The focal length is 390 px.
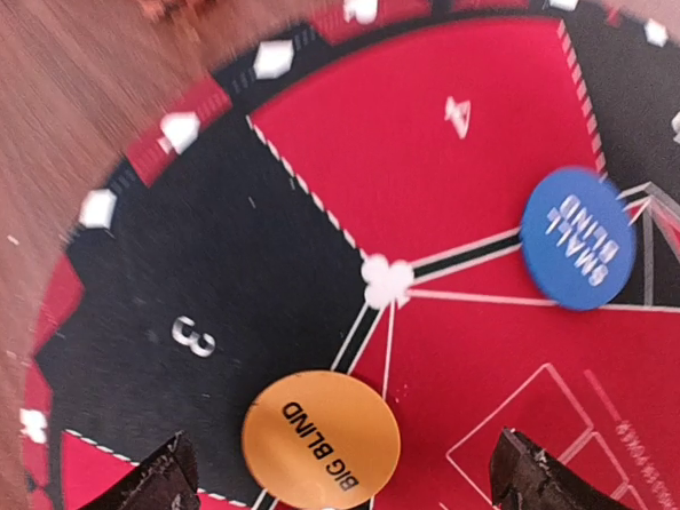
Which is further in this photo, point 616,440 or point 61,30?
point 61,30

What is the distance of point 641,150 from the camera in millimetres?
122

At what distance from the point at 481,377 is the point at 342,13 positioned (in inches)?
5.52

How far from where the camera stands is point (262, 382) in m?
0.115

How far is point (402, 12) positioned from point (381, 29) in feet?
0.042

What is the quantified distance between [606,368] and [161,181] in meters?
0.171

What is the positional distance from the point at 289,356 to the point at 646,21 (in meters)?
0.232

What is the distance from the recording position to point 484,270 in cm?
11.8

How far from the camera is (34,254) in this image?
0.403 ft

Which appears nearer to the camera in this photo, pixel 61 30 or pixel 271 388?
pixel 271 388

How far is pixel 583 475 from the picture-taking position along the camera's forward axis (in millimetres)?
109

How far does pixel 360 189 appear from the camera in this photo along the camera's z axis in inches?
4.78

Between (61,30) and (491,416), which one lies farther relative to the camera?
(61,30)

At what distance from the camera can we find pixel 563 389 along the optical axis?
113 mm

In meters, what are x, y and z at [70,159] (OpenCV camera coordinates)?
(-0.108, -0.038, 0.127)

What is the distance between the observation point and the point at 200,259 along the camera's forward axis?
12.0 centimetres

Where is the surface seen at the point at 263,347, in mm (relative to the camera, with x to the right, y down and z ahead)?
(-24, 28, 117)

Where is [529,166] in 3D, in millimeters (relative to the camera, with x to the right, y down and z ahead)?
(66, -31, 122)

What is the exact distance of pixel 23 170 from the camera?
127 millimetres

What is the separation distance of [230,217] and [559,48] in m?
0.146

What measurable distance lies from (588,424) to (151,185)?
0.178 metres
